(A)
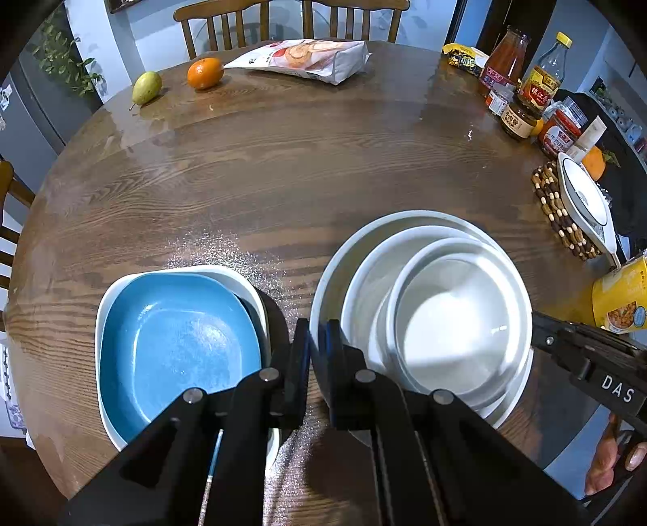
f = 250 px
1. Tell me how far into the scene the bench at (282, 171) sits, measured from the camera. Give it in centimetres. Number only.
22.3
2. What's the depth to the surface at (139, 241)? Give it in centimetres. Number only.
18.9
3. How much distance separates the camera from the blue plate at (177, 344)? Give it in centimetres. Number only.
14.9
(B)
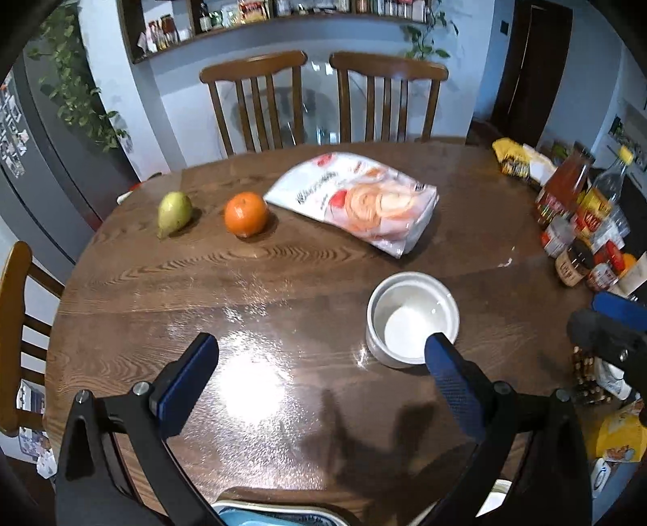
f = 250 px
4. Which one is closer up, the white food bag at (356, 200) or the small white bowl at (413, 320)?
small white bowl
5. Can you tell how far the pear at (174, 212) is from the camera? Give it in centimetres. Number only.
31.6
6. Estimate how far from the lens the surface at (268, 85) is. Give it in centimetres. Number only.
81.4
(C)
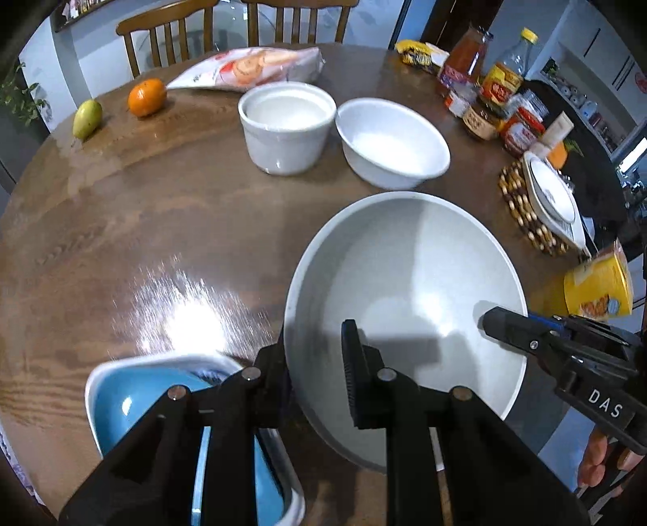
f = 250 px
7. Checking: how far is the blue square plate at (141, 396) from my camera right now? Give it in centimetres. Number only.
12.2
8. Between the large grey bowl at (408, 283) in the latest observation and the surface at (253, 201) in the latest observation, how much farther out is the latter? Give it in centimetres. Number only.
5.2
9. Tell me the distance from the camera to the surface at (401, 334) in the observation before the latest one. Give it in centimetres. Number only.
24.2
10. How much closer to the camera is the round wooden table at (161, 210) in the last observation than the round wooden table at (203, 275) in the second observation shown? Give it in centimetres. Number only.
11.0
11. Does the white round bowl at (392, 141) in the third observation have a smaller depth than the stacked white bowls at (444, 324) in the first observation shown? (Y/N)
N.
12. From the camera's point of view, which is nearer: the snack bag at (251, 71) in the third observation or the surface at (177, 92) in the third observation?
snack bag at (251, 71) in the third observation
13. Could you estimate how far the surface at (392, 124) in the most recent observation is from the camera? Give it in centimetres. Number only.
24.3
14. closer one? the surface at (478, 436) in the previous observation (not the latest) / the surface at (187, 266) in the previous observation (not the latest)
surface at (478, 436) in the previous observation (not the latest)
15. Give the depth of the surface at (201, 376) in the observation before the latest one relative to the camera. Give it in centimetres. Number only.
8.9
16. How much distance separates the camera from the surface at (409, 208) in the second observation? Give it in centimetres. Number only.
27.5
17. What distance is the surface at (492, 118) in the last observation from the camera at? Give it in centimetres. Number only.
27.2
